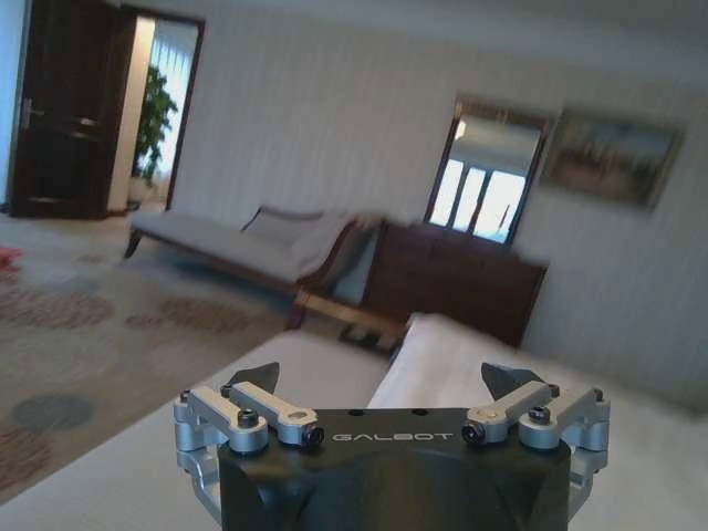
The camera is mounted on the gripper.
(1) Check if the spot at pixel (674, 71) is closer to camera than the spot at pixel (404, 335). Yes or no?
Solution: no
(2) Between the spot at pixel (208, 358) and the spot at pixel (644, 330), which is further from where the shot was taken?
Solution: the spot at pixel (644, 330)
(3) Is the spot at pixel (316, 196) less than 240cm out from the lens? Yes or no?
Solution: no
(4) distance the spot at pixel (208, 358) and the spot at pixel (289, 278)
Solution: 96cm
(5) Compute the depth of the spot at pixel (289, 278) in camera coordinates.
Solution: 301cm
(6) What depth would a depth sensor at the camera report for the spot at pixel (686, 404)?
Solution: 310cm
